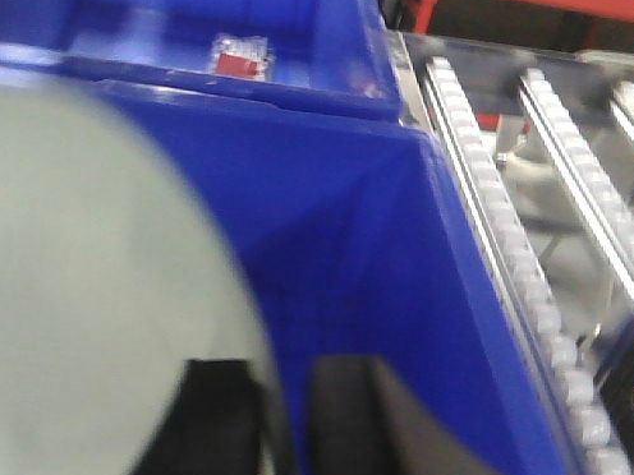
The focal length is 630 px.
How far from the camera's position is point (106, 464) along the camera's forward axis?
0.524 ft

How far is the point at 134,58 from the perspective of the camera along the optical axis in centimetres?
74.5

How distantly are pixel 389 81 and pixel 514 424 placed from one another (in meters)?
0.289

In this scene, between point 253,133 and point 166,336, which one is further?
point 253,133

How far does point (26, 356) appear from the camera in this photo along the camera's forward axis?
16.2 cm

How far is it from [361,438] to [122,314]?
3.32 inches

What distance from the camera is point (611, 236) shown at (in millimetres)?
730

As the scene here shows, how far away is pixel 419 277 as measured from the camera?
0.415 meters

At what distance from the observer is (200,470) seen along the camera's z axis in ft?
0.258

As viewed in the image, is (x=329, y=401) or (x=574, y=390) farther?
(x=574, y=390)

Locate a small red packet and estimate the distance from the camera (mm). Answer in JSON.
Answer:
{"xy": [240, 58], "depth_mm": 740}

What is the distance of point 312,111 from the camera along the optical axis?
448 millimetres

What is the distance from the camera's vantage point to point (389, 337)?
461 millimetres

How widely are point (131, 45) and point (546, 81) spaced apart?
1.900 ft

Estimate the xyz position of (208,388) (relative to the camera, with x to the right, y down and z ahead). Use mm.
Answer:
(-17, 23, 97)

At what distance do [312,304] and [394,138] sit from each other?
0.161 m

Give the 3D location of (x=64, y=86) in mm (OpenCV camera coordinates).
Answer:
(-163, -98, 401)

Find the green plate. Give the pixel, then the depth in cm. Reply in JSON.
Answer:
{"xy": [44, 327], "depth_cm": 16.0}

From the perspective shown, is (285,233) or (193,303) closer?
(193,303)
